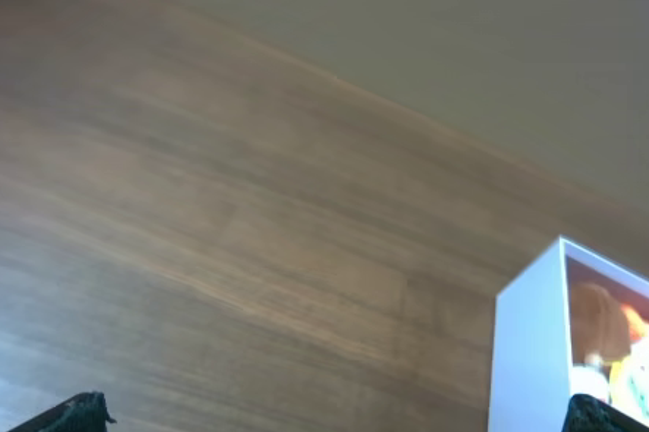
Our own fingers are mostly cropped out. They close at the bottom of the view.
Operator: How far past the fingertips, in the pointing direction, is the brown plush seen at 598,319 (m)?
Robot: About 0.22 meters
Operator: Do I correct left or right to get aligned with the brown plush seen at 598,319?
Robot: Right
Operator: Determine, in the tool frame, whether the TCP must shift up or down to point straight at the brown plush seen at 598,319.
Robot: Down
